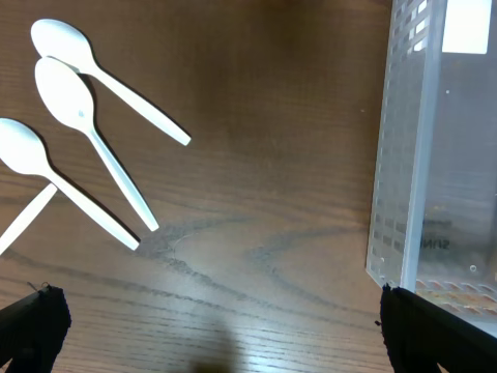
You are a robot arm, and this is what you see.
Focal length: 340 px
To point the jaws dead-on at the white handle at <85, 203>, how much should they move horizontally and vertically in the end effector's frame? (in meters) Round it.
left 0.12 m, down 0.07 m
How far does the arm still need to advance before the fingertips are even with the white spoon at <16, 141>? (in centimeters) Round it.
approximately 21 cm
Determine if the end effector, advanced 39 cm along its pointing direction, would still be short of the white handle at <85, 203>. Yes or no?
no
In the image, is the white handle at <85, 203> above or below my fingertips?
above
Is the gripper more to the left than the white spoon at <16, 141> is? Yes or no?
no
